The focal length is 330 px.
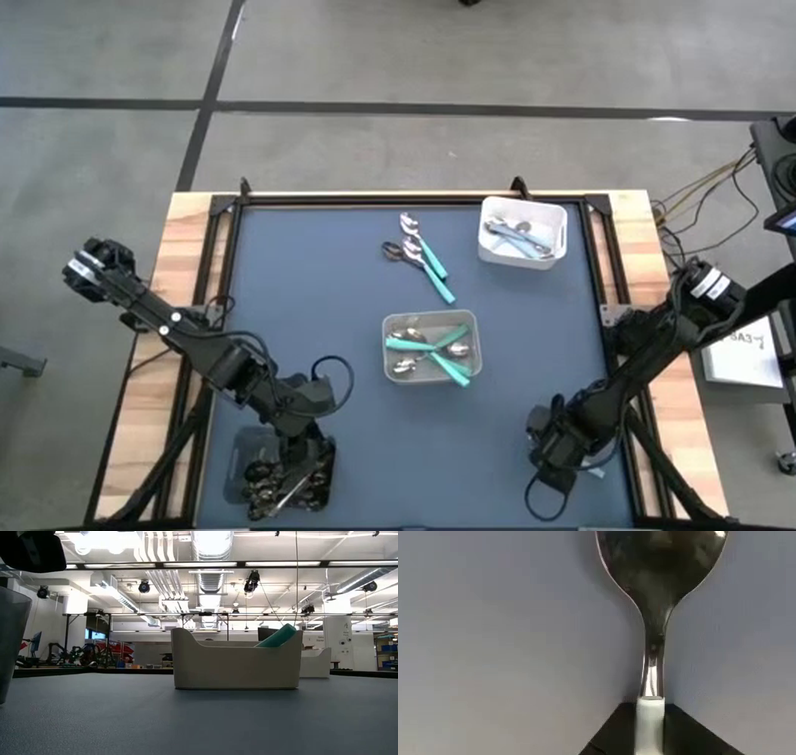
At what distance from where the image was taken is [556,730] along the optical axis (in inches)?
4.20

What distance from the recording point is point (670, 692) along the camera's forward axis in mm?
96

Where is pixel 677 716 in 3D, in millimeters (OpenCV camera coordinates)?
(23, 21, 90)

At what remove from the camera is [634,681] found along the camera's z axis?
9.6 centimetres

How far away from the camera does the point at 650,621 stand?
0.086m

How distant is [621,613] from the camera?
0.291 feet

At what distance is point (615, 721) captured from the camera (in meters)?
0.089

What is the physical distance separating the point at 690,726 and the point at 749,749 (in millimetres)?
30

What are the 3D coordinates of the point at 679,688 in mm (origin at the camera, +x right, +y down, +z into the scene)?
(25, 14, 94)

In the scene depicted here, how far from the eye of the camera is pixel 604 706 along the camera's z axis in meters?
0.100

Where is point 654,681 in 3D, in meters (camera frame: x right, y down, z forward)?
(0.017, 0.011, 0.092)

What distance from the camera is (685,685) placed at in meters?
0.094

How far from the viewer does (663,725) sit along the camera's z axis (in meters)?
0.091
